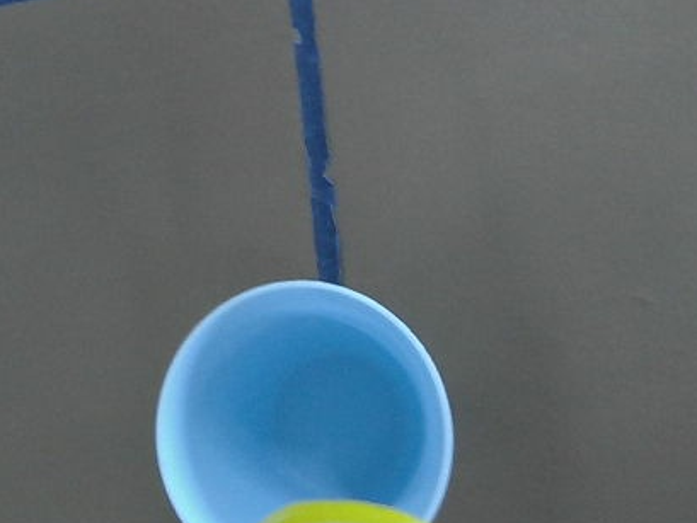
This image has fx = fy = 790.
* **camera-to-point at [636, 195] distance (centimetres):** 29
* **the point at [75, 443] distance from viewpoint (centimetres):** 30
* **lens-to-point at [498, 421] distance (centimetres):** 28
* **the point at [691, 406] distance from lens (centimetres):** 28
